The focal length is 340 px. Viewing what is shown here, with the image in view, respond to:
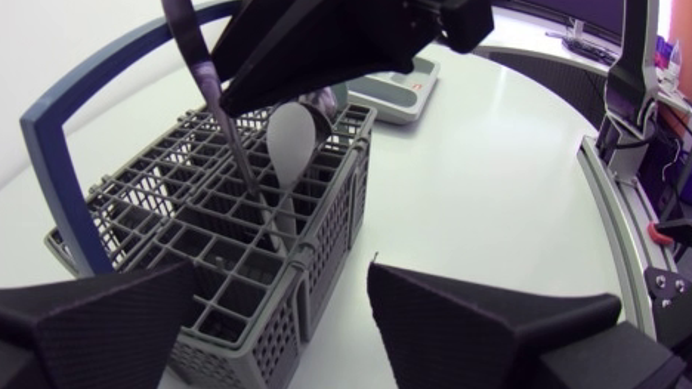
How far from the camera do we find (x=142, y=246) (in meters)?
0.15

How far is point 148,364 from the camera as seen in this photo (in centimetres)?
6.1

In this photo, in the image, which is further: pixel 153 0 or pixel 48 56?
pixel 153 0

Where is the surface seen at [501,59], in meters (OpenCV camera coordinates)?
(0.656, -0.528, 1.184)

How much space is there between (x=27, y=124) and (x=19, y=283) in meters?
0.33

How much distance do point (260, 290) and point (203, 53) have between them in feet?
0.34

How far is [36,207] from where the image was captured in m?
0.32

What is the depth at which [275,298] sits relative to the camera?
0.443 ft

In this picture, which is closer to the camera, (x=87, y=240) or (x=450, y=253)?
(x=87, y=240)

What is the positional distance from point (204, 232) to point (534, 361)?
149 millimetres

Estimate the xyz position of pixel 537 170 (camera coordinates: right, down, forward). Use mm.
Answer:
(277, -30, 424)

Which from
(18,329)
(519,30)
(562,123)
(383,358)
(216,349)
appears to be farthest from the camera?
(519,30)

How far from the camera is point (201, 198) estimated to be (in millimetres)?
177

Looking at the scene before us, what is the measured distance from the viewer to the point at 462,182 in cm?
39.4

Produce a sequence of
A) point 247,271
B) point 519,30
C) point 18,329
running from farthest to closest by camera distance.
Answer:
point 519,30 → point 247,271 → point 18,329

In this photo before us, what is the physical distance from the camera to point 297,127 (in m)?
0.17

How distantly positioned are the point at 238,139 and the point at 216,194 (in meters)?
0.05

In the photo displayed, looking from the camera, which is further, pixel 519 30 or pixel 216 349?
pixel 519 30

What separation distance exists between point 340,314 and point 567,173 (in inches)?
15.55

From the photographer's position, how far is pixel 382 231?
32.9 centimetres

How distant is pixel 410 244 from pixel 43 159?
296 mm

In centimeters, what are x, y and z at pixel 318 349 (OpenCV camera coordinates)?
(-1.7, 11.6, 23.1)

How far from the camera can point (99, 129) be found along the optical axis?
0.48 m
